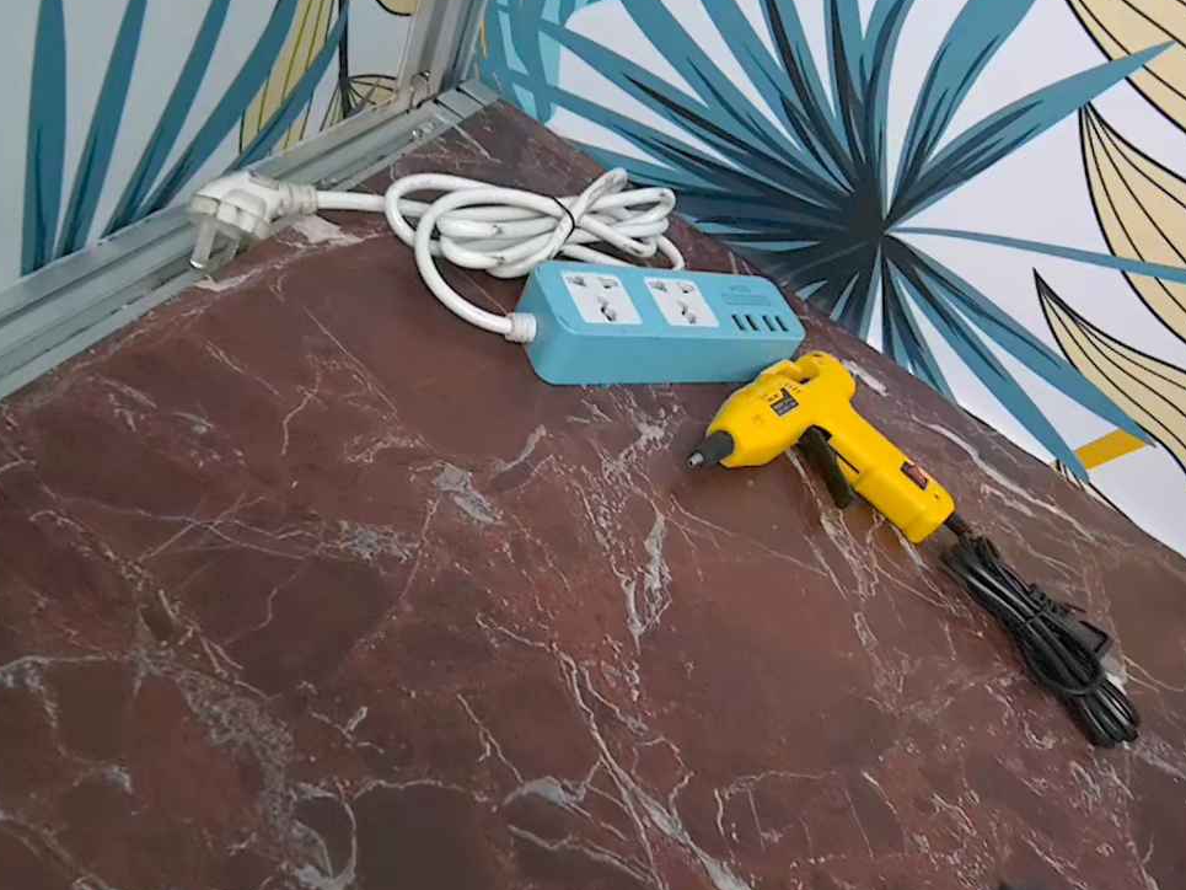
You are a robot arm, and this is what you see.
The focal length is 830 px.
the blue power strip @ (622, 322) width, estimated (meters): 0.057
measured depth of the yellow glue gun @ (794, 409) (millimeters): 414
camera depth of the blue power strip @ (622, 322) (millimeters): 396
